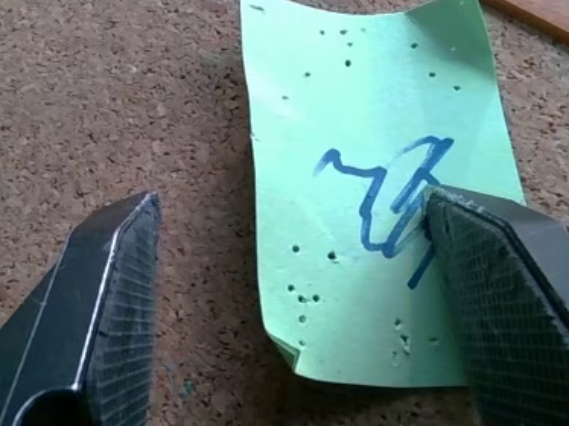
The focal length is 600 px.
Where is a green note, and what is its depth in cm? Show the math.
Pixel: (376, 107)
Opposite edges: (255, 193), (518, 175)
Span in the image = √((518 - 255)² + (193 - 175)²) = 264 px
Real span ≈ 4.8 cm
Depth = focal length × real span / span in the image = 600 × 4.8 / 264 = 10.9 cm
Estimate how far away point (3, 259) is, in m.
0.108
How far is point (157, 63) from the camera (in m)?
0.128
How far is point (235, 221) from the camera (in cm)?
10.9
